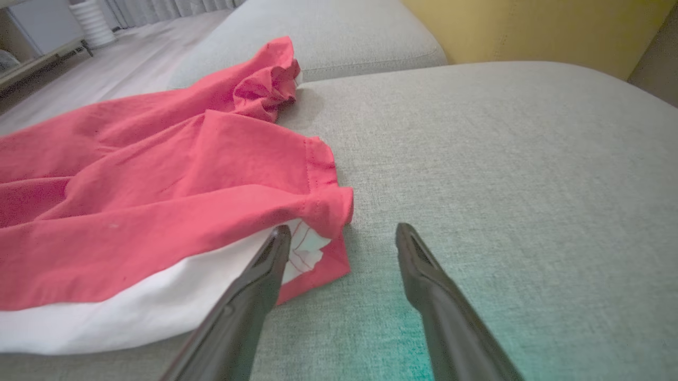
Need depth of the spot at 549,263 from the camera. Use centimeters.
12.9
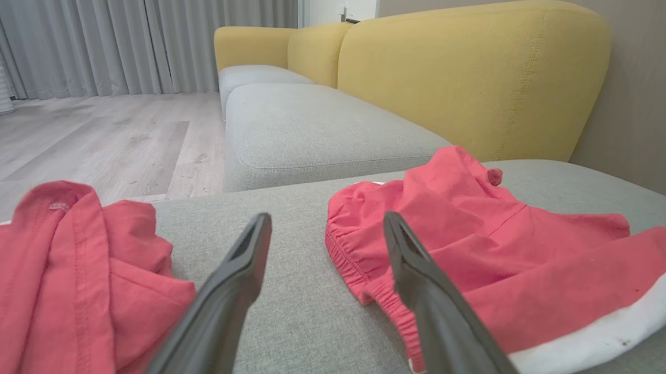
Need depth of the spot at 487,312 from the camera. Use centimeters.
16.0
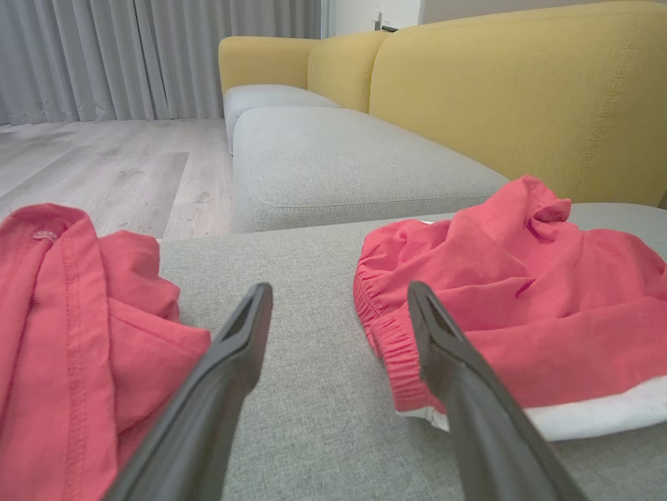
Need depth of the spot at 620,339 from the camera. Use centimeters.
18.4
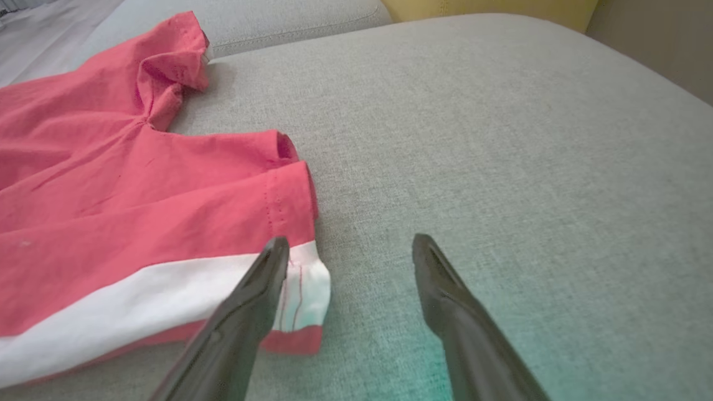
Need depth of the spot at 106,58 from the camera. Use centimeters.
21.9
